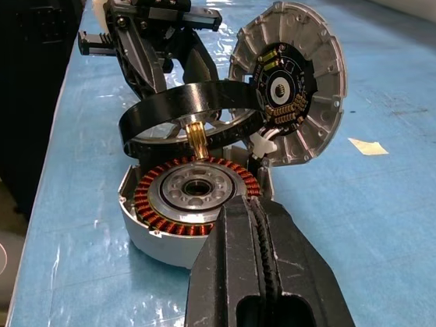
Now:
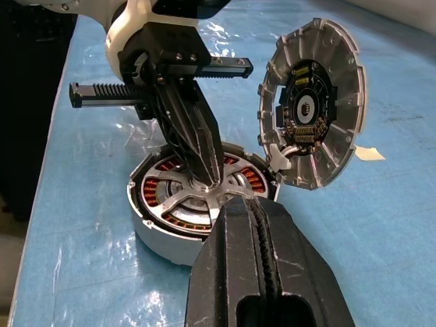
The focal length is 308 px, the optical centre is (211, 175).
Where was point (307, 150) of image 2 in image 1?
moved
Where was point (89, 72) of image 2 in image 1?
[92, 72]
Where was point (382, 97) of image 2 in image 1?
[387, 91]
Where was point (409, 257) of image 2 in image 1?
[411, 252]
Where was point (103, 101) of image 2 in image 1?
moved
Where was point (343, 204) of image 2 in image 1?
[344, 200]
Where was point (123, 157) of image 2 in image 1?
[123, 155]
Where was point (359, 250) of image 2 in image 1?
[359, 246]
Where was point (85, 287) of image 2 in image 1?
[82, 284]
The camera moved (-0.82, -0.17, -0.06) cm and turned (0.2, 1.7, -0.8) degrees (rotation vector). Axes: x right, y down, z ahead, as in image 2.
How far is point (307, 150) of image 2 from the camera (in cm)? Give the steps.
Match in image 1: it moved, so can't triangulate
Depth ≈ 16.9 cm
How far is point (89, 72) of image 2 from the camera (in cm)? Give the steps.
Match in image 1: (92, 72)
Lens distortion: small
Without the rotation = (92, 72) rotated by (-0.2, -1.7, 0.8) degrees = (83, 70)
Shift in x = 83 - 89 = -6 px, too small to triangulate
Depth ≈ 38.7 cm
